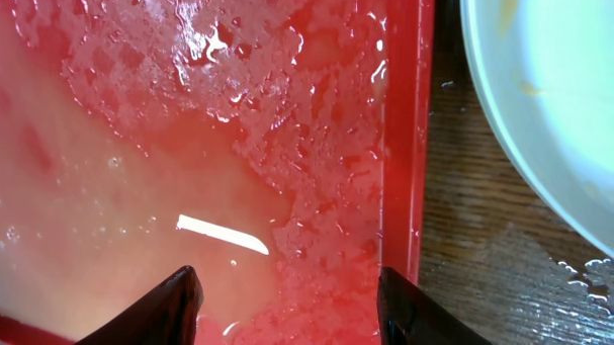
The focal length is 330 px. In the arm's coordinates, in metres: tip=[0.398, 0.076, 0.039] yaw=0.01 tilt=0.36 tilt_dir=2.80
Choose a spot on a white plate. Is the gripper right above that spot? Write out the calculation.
White plate: pixel (538, 22)
Where the gripper would land: (325, 213)
Gap right in the picture ≈ 0.062 m
Gap up in the picture ≈ 0.072 m
Picture right, in the arm's axes = (cos(yaw), sin(yaw)) = (cos(0.01), sin(0.01)) = (1.000, 0.010)
Picture up, in the arm's axes = (-sin(yaw), cos(yaw)) = (-0.010, 1.000)
Move = gap right · picture right + gap up · picture up = 0.062 · (1.000, 0.010) + 0.072 · (-0.010, 1.000) = (0.061, 0.073) m
New position = tip + move = (0.398, 0.076) + (0.061, 0.073) = (0.459, 0.149) m
Length of the move = √(0.061² + 0.073²) = 0.095 m
Lined up (within 0.02 m)? 0.095 ≥ 0.02, so no
